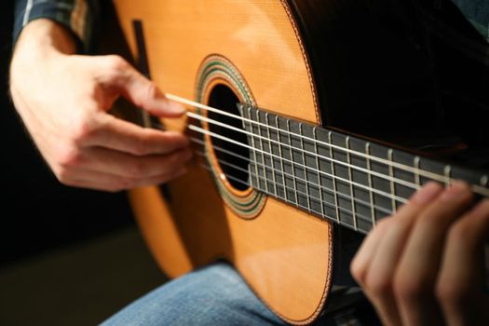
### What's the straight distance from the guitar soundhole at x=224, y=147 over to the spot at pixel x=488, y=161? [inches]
Straight line: 8.9 inches.

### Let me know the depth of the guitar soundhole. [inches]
27.4 inches, roughly.

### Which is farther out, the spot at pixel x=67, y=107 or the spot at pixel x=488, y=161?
The spot at pixel x=67, y=107 is farther.

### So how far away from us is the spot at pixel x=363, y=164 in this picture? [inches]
21.1 inches from the camera.

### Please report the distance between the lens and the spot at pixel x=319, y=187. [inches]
Close to 22.7 inches.

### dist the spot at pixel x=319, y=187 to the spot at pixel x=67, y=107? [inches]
Approximately 8.6 inches.

